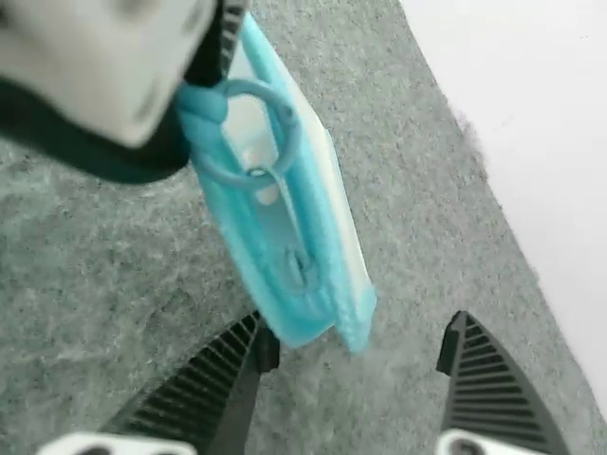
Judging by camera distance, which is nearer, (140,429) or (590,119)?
(140,429)

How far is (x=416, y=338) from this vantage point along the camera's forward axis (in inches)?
11.86

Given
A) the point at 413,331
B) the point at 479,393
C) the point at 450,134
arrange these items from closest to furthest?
the point at 479,393, the point at 413,331, the point at 450,134

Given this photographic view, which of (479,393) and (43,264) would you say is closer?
(479,393)

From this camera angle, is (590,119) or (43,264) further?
(590,119)

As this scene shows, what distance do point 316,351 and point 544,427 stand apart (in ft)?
0.60

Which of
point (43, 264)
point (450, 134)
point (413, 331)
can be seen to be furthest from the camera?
point (450, 134)

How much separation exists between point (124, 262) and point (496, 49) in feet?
1.08

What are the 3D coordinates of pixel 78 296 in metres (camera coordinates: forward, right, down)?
(0.202, -0.110, 0.032)

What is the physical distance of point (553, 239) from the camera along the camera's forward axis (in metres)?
0.38

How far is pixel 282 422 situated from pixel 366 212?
0.489 ft

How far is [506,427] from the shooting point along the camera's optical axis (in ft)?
0.28

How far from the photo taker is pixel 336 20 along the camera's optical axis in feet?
1.12

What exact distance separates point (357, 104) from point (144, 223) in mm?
187

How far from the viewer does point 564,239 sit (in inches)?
14.60

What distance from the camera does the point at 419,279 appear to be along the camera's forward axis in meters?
0.32

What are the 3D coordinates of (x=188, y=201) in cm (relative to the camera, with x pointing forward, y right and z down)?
(24.1, -7.0, -1.5)

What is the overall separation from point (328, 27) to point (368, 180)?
0.13m

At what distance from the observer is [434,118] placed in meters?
0.38

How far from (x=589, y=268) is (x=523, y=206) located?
7.5 cm

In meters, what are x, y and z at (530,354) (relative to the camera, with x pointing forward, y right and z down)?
(0.362, 0.184, 0.107)

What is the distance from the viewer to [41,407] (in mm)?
184

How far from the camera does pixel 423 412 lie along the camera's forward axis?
0.29 m
